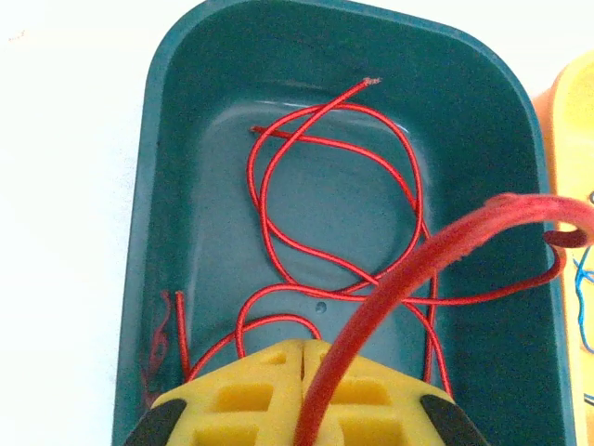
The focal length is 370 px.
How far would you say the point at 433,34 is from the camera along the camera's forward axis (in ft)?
0.504

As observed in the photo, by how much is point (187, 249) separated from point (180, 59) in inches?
3.25

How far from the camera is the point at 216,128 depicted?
181 millimetres

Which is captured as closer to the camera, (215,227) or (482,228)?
(482,228)

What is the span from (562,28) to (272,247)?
0.281 meters

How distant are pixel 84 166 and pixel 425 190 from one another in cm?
17.9

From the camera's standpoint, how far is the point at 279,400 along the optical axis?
0.063 meters

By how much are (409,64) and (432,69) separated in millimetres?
11

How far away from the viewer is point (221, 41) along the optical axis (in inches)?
5.53

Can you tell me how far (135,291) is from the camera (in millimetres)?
106

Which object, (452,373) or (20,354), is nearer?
(20,354)

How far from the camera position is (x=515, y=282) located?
0.534ft

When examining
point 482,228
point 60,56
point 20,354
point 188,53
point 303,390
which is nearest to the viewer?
point 482,228

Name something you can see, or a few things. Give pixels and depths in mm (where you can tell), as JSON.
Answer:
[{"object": "loose red cables", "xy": [316, 141]}, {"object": "orange plastic tub", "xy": [574, 122], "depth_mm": 235}, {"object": "thin red cable", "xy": [436, 254]}, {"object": "dark teal plastic tub", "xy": [153, 186], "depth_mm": 113}]

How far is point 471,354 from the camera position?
0.182 meters

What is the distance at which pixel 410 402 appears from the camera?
0.061 meters

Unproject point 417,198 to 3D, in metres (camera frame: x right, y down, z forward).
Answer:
(0.067, -0.013, 0.203)

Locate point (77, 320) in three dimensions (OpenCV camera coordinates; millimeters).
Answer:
(-97, 43, 159)
